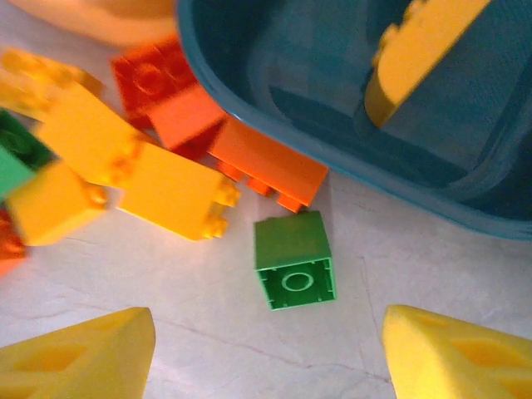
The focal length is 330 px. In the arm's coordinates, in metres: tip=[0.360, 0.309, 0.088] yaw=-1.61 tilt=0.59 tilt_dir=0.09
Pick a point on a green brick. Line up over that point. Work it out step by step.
Green brick: pixel (294, 269)
Spot straight below the gripper: (278, 293)
Offset right in the picture ≈ 0.009 m
Offset up in the picture ≈ 0.012 m
Picture right, in the arm's axes = (cos(yaw), sin(yaw)) = (cos(-1.61), sin(-1.61)) = (-0.039, -0.999)
Picture up, in the arm's axes = (-sin(yaw), cos(yaw)) = (0.999, -0.039)
Move = offset right × picture right + offset up × picture up = 0.009 × (-0.039, -0.999) + 0.012 × (0.999, -0.039) = (0.012, -0.009) m
New position = tip + move = (0.360, 0.309) + (0.012, -0.009) = (0.372, 0.300) m
Length of the move = √(0.012² + (-0.009)²) = 0.015 m
Lined up before moving (within 0.02 m)? 0.015 < 0.02, so yes
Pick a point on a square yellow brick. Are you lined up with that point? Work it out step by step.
Square yellow brick: pixel (56, 203)
Spot straight below the gripper: (278, 293)
Offset right in the picture ≈ -0.110 m
Offset up in the picture ≈ 0.044 m
Picture right, in the arm's axes = (cos(yaw), sin(yaw)) = (cos(-1.61), sin(-1.61)) = (-0.039, -0.999)
Picture up, in the arm's axes = (-sin(yaw), cos(yaw)) = (0.999, -0.039)
Move = offset right × picture right + offset up × picture up = -0.110 × (-0.039, -0.999) + 0.044 × (0.999, -0.039) = (0.048, 0.108) m
New position = tip + move = (0.360, 0.309) + (0.048, 0.108) = (0.408, 0.417) m
Length of the move = √(0.048² + 0.108²) = 0.118 m
Lined up (within 0.02 m)? 0.118 ≥ 0.02, so no
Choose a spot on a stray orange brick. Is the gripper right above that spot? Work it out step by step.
Stray orange brick: pixel (244, 151)
Spot straight below the gripper: (278, 293)
Offset right in the picture ≈ -0.011 m
Offset up in the picture ≈ 0.062 m
Picture right, in the arm's axes = (cos(yaw), sin(yaw)) = (cos(-1.61), sin(-1.61)) = (-0.039, -0.999)
Picture up, in the arm's axes = (-sin(yaw), cos(yaw)) = (0.999, -0.039)
Move = offset right × picture right + offset up × picture up = -0.011 × (-0.039, -0.999) + 0.062 × (0.999, -0.039) = (0.062, 0.009) m
New position = tip + move = (0.360, 0.309) + (0.062, 0.009) = (0.422, 0.318) m
Length of the move = √(0.062² + 0.009²) = 0.063 m
Lined up (within 0.02 m)? 0.063 ≥ 0.02, so no
